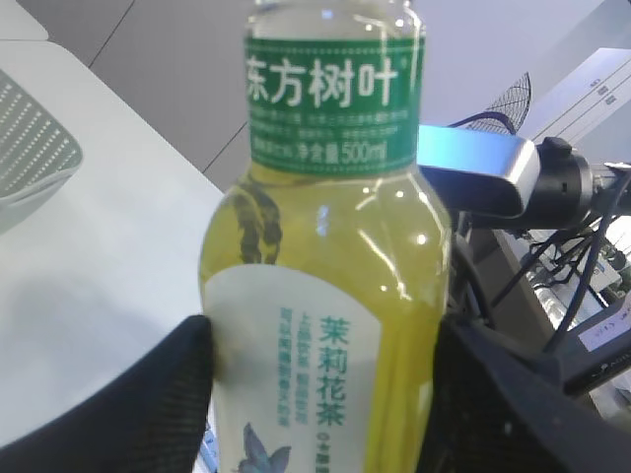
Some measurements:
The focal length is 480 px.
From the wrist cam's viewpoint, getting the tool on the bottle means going up.
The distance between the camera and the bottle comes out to 8.9 centimetres.
